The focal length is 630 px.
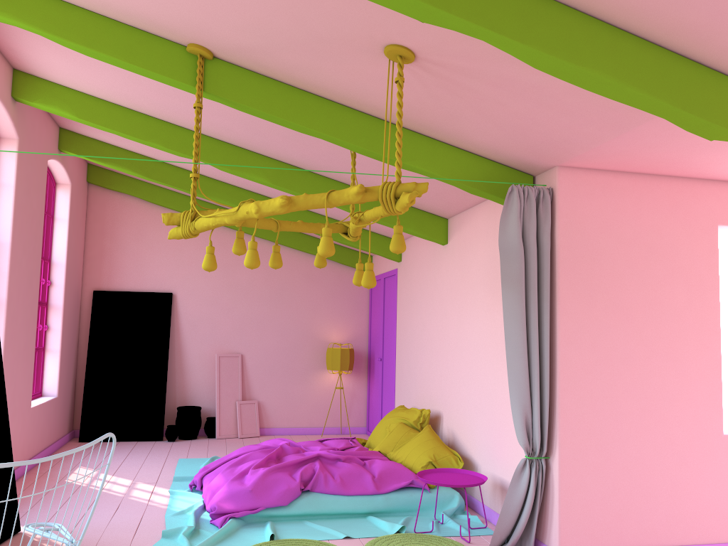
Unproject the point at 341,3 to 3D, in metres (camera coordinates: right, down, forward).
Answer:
(-0.12, -1.51, 3.43)

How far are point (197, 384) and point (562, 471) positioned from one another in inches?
261

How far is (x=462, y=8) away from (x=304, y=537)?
407cm

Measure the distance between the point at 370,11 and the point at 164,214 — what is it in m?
2.00

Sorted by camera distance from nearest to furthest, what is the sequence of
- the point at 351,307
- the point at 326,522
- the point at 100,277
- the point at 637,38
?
the point at 637,38 → the point at 326,522 → the point at 100,277 → the point at 351,307

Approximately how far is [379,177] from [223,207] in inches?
174

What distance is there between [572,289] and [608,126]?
50.4 inches

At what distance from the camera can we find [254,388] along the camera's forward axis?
10.0 meters

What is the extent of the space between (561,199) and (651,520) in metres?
2.49

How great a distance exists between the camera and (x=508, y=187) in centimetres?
501

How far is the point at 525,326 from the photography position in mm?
4662

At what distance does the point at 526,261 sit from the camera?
473cm

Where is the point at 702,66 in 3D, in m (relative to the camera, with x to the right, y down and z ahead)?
(1.64, -1.04, 3.06)

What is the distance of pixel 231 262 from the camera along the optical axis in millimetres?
10081

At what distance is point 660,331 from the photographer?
190 inches

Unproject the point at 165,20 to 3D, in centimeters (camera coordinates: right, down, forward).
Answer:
(-133, -174, 423)

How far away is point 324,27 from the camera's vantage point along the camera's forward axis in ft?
12.2

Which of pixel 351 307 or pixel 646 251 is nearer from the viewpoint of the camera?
pixel 646 251

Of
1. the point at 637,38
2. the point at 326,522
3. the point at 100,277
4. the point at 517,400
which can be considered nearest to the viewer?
the point at 637,38

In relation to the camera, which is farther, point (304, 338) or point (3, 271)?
point (304, 338)

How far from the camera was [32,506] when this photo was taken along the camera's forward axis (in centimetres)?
574

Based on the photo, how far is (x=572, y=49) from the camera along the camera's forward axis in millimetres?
2904
